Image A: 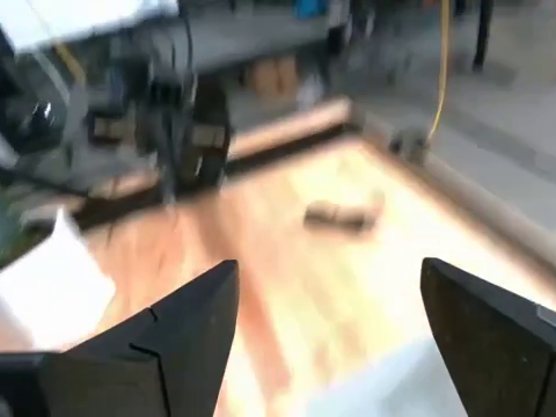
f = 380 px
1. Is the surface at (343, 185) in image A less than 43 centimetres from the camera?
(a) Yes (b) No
b
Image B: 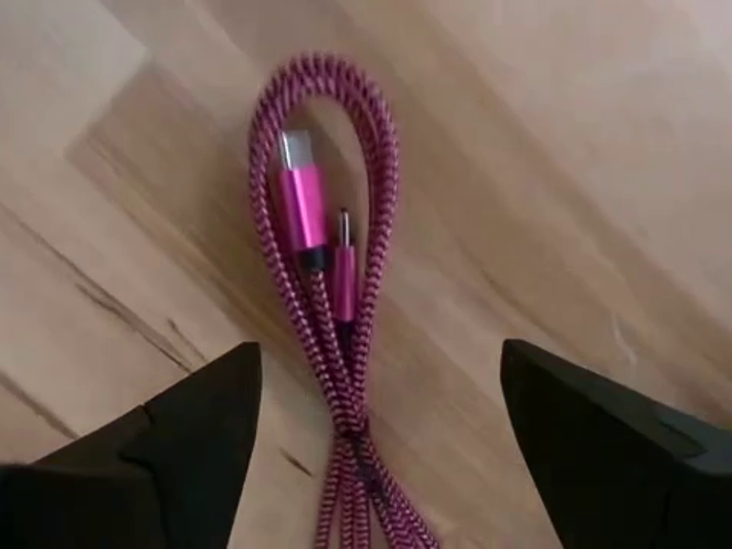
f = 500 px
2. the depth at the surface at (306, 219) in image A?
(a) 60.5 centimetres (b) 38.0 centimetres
a
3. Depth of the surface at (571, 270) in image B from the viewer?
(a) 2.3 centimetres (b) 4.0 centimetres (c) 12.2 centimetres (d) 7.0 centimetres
c
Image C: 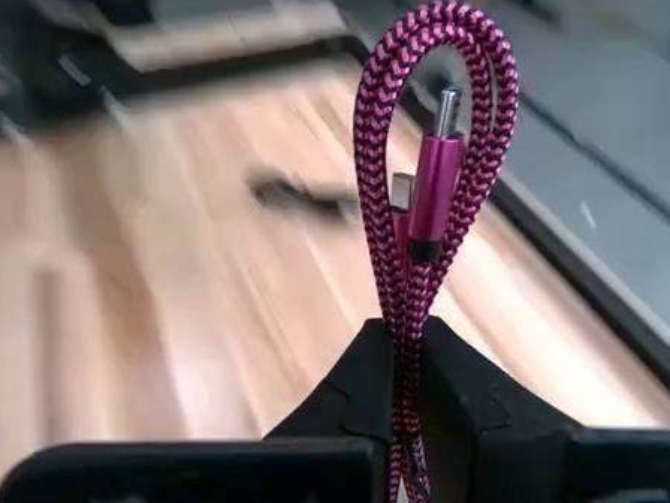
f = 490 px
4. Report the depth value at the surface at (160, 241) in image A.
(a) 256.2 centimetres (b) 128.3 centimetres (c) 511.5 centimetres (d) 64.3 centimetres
d
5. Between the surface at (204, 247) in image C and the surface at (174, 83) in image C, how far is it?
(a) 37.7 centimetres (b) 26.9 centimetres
b
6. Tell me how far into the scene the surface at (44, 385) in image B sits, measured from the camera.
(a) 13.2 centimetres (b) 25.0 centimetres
a
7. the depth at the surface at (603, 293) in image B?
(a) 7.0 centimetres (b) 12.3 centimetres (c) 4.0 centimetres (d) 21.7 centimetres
b
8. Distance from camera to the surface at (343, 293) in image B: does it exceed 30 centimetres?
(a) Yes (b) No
b
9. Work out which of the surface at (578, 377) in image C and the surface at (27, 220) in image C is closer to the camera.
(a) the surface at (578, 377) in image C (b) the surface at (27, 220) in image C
a
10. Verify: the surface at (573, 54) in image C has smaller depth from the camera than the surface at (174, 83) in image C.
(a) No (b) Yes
a
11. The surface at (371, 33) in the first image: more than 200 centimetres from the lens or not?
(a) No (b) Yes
b
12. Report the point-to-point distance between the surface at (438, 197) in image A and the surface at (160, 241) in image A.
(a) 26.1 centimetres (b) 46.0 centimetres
b
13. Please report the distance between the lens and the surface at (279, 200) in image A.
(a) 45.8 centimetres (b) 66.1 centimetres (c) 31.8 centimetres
b
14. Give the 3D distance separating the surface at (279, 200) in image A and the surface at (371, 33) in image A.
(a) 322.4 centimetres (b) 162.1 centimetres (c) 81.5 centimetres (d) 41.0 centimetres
a
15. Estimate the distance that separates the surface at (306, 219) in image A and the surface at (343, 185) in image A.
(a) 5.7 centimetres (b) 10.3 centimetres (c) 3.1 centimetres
b
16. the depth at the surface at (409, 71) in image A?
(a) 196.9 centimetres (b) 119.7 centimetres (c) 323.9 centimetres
c
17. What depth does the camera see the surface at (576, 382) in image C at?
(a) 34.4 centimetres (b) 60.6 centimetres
a
